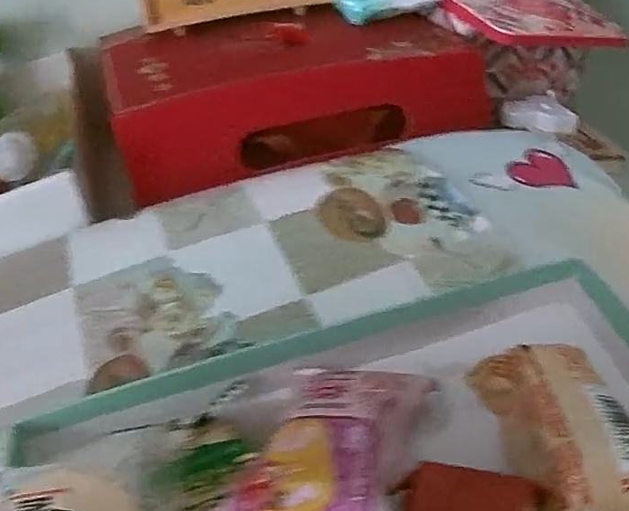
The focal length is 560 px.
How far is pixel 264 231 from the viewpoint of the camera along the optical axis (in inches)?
13.17

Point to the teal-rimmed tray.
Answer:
(309,330)

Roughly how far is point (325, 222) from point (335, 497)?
204 millimetres

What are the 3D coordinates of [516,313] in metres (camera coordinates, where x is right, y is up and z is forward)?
(0.102, -0.027, 0.268)

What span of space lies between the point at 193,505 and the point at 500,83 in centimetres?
54.0

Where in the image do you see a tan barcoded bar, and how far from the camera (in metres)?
(570,438), 0.173 metres

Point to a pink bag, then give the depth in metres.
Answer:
(328,465), 0.163 metres

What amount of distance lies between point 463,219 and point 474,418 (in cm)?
13.9

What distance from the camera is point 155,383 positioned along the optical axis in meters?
0.229

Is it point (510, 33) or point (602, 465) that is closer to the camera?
point (602, 465)

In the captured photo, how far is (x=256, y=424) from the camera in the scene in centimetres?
22.8

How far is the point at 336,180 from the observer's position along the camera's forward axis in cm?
36.9

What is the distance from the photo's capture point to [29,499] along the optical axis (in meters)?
0.150

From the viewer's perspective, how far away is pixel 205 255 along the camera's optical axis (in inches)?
12.68

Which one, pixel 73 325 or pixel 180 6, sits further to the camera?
pixel 180 6

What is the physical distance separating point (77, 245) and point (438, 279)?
0.222 metres

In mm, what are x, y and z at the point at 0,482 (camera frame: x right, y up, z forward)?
(-111, -75, 160)

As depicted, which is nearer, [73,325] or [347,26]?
[73,325]

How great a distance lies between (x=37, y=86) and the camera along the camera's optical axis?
0.567m

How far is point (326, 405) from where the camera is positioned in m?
0.192
